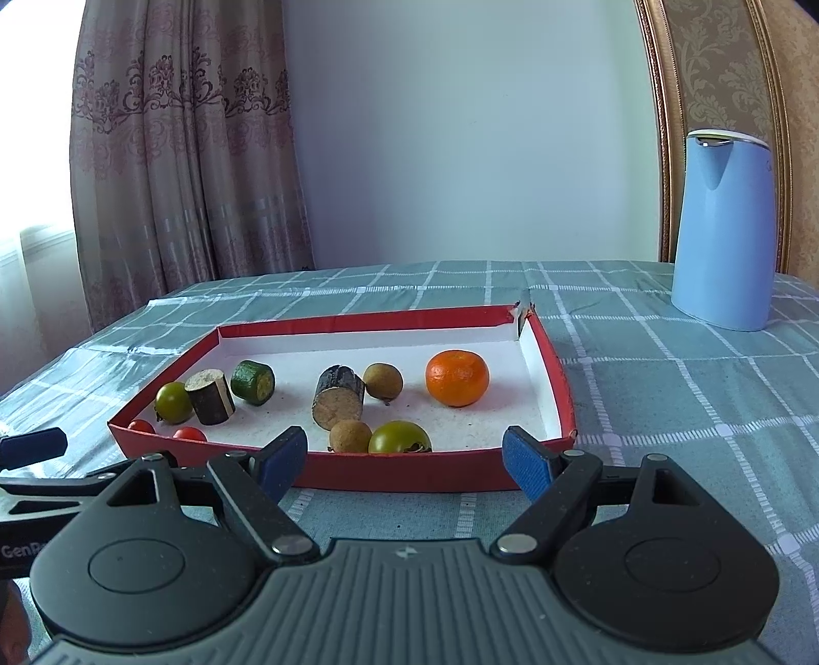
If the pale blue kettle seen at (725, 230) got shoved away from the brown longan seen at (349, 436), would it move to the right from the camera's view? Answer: yes
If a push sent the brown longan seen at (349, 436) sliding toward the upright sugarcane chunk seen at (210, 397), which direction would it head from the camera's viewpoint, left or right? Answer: left
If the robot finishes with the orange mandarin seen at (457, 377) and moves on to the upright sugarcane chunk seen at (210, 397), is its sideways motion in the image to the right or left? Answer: left
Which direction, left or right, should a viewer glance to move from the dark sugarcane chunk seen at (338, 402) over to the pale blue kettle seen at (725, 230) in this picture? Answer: right
